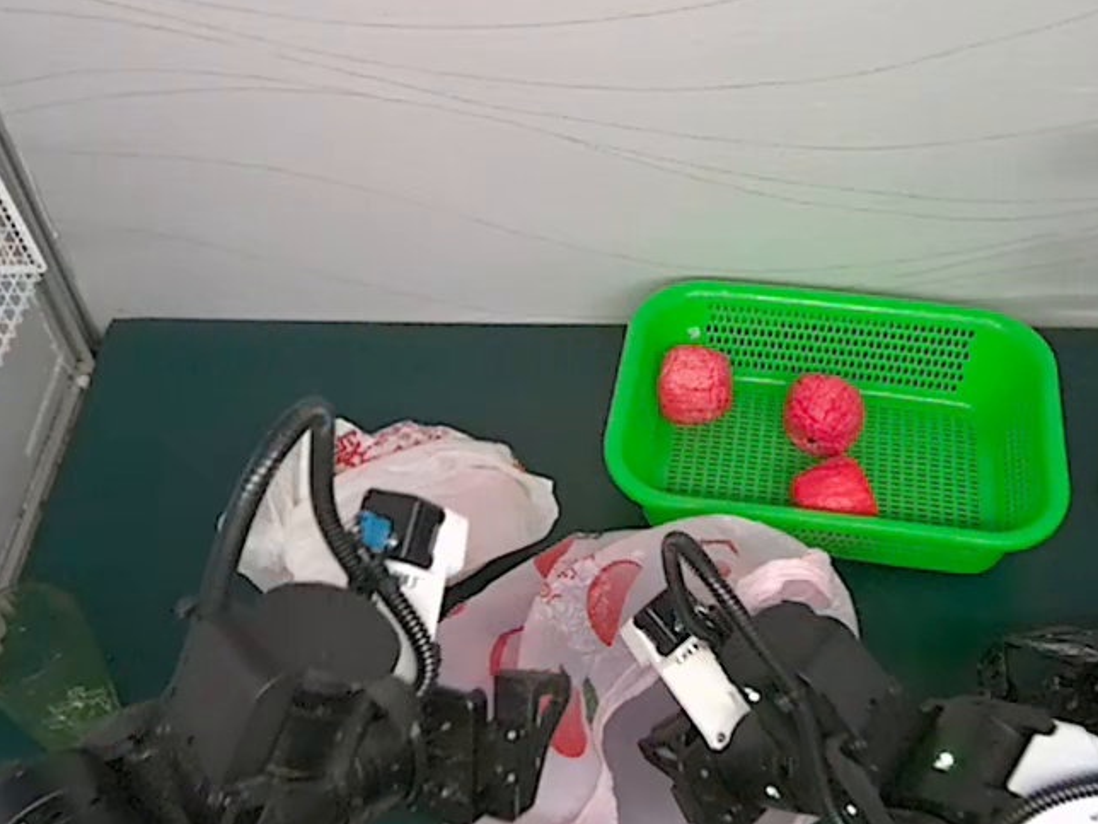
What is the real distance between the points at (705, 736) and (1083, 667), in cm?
33.3
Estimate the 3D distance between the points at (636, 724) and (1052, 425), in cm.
46.2
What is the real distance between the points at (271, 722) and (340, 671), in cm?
2.9
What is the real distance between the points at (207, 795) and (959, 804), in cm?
33.5
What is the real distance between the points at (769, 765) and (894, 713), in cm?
8.7
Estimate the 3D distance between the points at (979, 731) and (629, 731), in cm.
28.0
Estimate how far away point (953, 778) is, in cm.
59.5
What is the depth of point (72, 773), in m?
0.460
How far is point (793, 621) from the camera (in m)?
0.643
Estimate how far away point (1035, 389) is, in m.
1.078
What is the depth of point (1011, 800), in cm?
57.1
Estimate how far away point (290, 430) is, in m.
0.444
